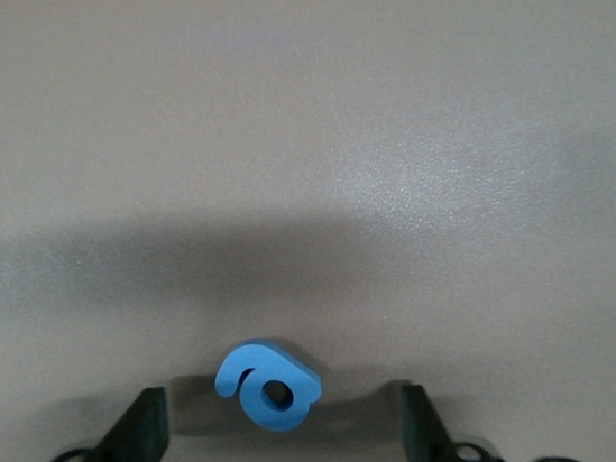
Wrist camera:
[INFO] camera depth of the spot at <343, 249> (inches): 6
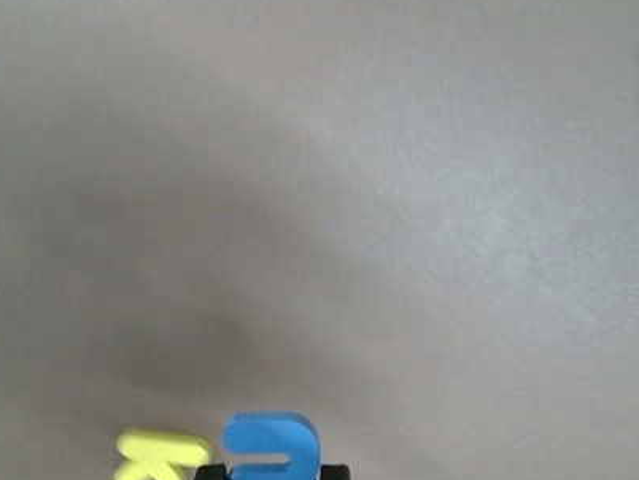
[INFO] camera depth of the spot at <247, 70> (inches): 9
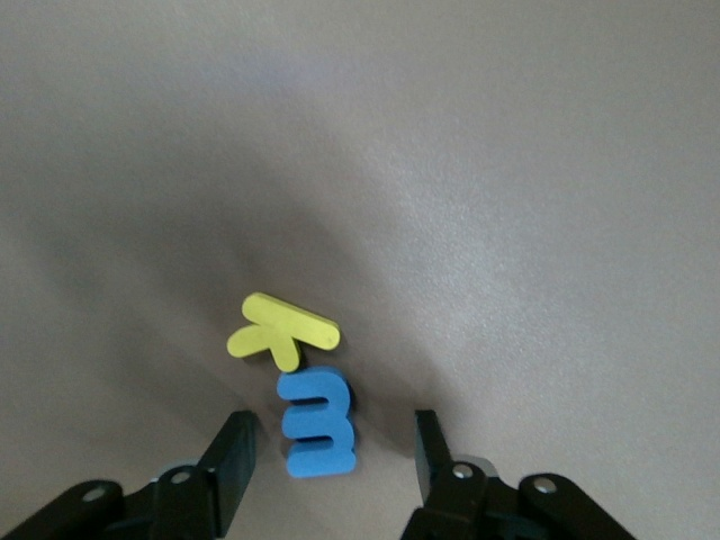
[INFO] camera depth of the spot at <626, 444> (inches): 6
